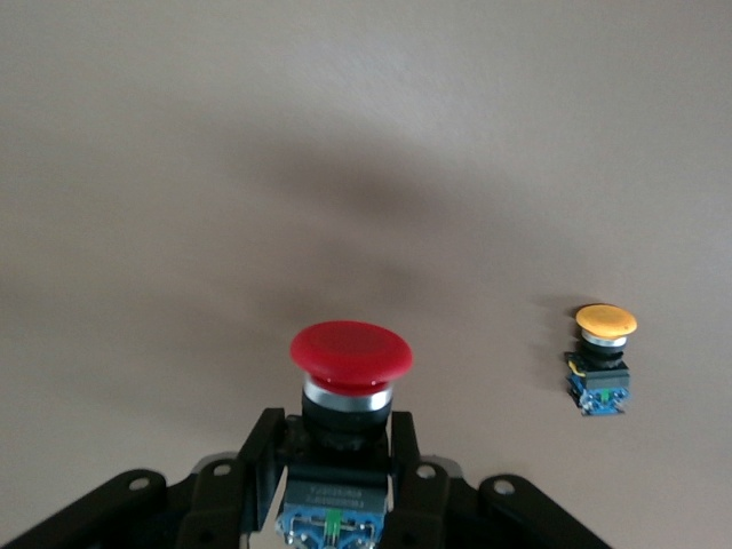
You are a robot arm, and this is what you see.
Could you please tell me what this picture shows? A black robotic gripper is around a push button with a red cap, while another push button with an orange-yellow cap lies on a plain surface nearby.
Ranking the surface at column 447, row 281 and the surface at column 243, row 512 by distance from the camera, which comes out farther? surface at column 447, row 281
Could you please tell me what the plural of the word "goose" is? The plural of "goose" is "geese".
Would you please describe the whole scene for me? A plain greyish-beige surface fills most of the view, with soft shadows across it. At the bottom, the black fingers of a gripper are on either side of a push button with a red mushroom-shaped cap, a silver-coloured ring and a blue base. To the right is a similar button with an orange-yellow cap.
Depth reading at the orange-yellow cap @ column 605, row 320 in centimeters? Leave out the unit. 31.1
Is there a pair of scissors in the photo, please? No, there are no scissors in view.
